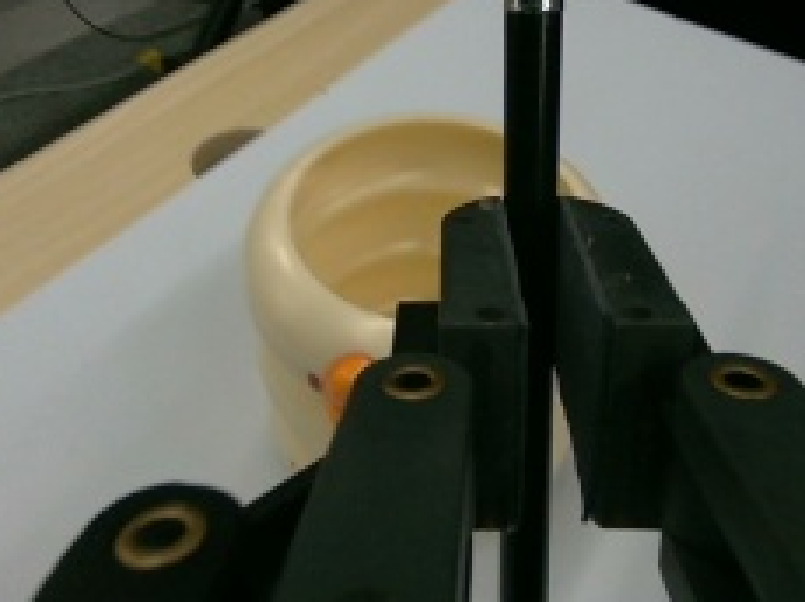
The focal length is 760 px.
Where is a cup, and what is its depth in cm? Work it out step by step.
Position in the image: (358, 201)
Opposite edges: (259, 368), (448, 116)
Size in the image = sqrt((448 - 259)^2 + (368 - 116)^2) = 315 px
True size: about 9.2 cm
Depth = focal length * true size / size in the image = 760 * 9.2 / 315 = 22.2 cm
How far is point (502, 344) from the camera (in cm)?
7.3
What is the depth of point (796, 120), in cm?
42.2
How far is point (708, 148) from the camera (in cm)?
39.9
